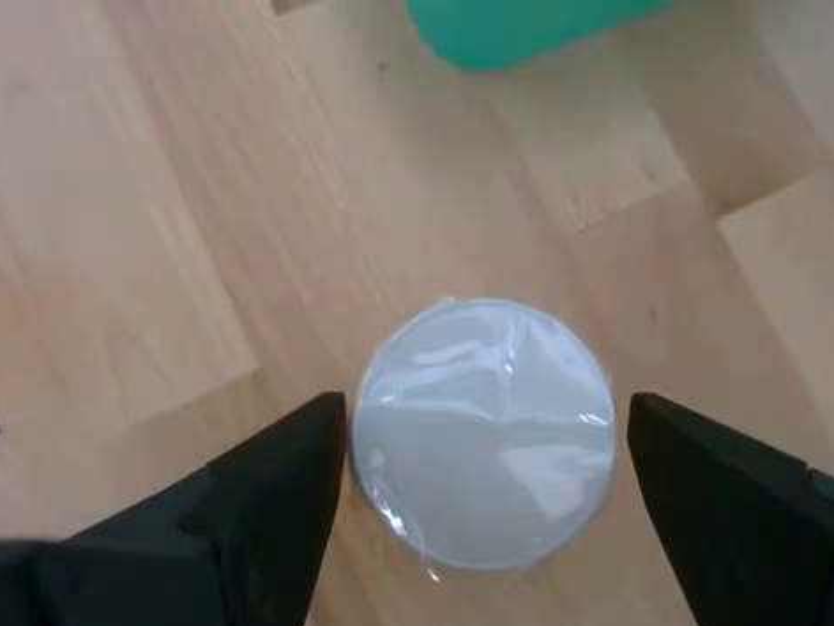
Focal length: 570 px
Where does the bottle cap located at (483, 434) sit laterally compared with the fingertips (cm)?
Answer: left 0.4 centimetres
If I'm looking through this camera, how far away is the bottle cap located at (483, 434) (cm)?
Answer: 9.5 centimetres
